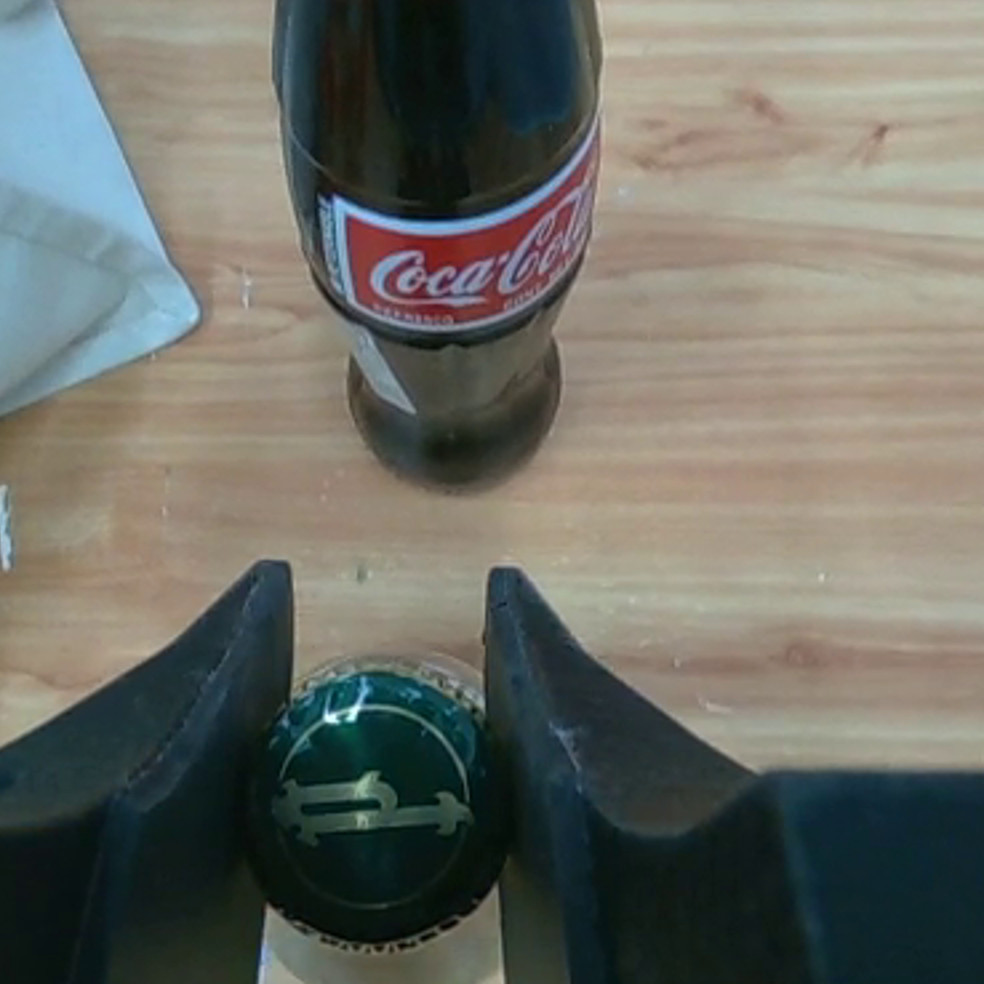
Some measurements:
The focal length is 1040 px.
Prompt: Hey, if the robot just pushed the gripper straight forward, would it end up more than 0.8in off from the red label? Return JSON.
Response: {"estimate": false}

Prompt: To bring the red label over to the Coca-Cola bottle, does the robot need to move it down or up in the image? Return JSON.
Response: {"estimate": "up"}

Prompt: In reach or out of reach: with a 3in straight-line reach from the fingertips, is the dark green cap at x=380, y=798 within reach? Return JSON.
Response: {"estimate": true}

